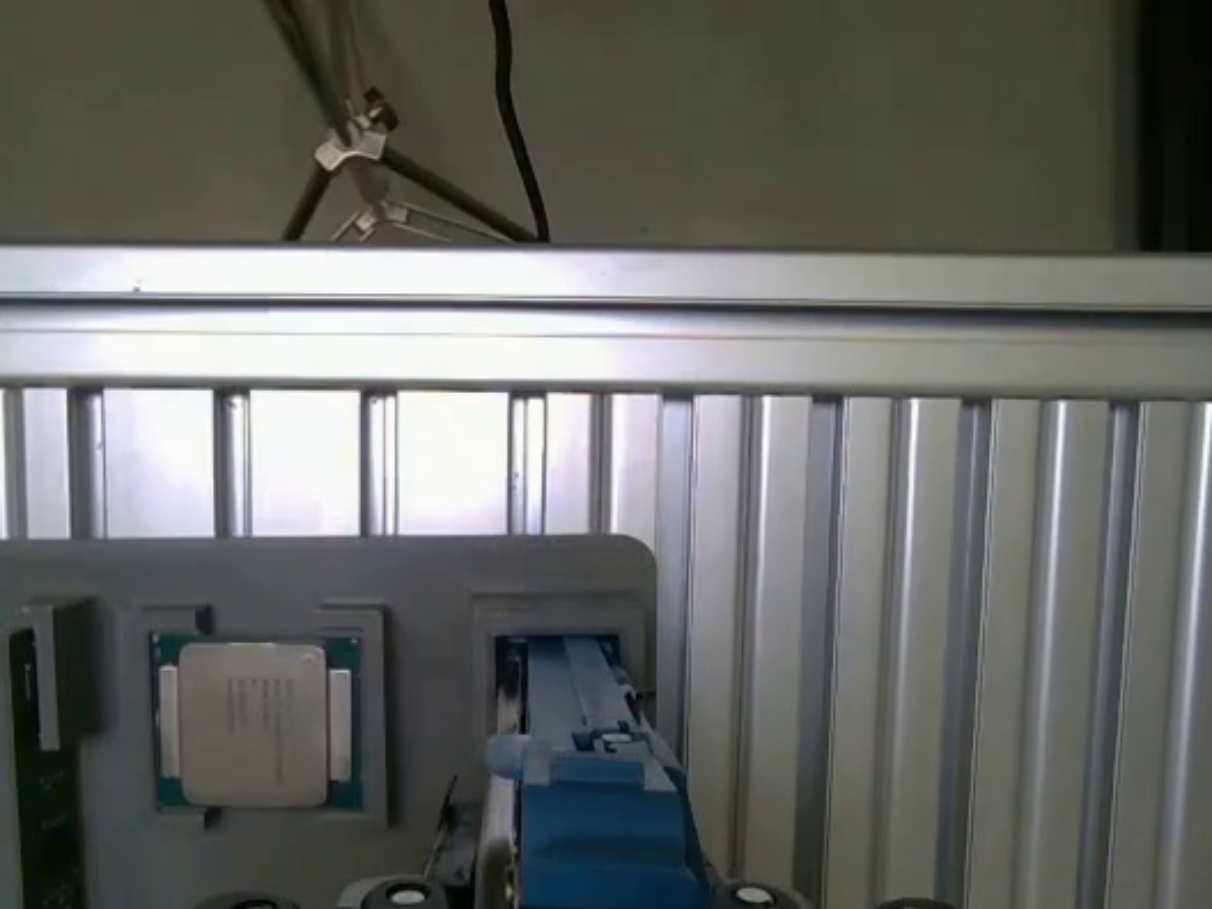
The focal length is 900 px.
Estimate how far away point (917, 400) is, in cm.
24.1
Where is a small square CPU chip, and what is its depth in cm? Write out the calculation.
Position in the image: (251, 698)
Opposite edges: (253, 643), (253, 806)
Span in pixels = 806 - 643 = 163 px
Actual span ≈ 4.2 cm
Depth = focal length × actual span / span in pixels = 900 × 4.2 / 163 = 23.2 cm
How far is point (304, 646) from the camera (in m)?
0.22
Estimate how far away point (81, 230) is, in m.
1.03
